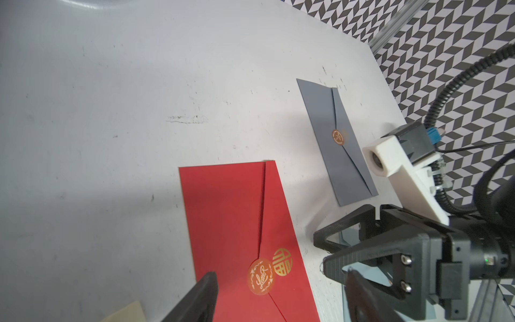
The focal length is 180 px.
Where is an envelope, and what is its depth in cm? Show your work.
Location: (240, 226)
Edges: (193, 259), (294, 231)
Span in pixels = sqrt((294 - 193)^2 + (259 - 231)^2) = 105 px
Physical span: about 11.3 cm
Distance = focal length * physical span / span in pixels = 180 * 11.3 / 105 = 19.4 cm
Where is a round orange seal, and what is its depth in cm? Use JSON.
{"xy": [260, 276], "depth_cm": 18.3}
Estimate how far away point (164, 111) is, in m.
0.191
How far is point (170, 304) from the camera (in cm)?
14.2
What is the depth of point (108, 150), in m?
0.156
